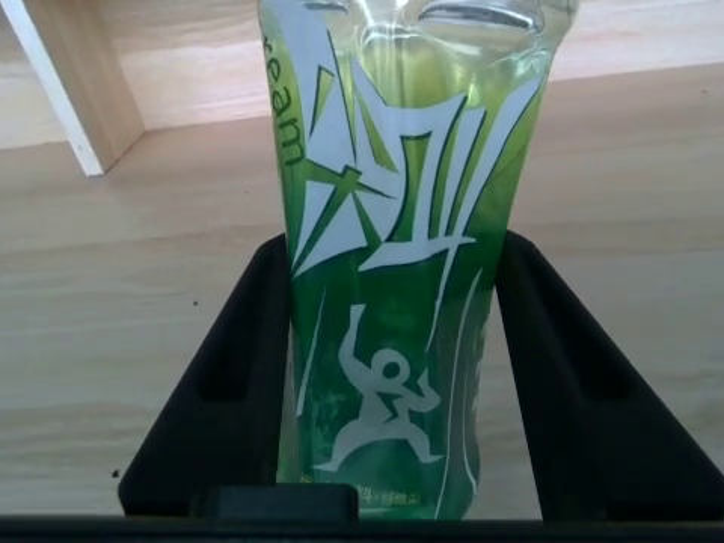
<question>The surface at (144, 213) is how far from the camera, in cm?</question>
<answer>36 centimeters.</answer>
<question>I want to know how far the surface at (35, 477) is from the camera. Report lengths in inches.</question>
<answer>Estimated at 8 inches.</answer>
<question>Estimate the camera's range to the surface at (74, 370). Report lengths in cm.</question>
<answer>That's 24 centimeters.</answer>
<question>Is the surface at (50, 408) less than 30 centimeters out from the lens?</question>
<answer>yes</answer>
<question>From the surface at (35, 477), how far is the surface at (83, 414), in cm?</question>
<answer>Best guess: 3 centimeters.</answer>
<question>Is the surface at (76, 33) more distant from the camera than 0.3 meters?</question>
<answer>yes</answer>
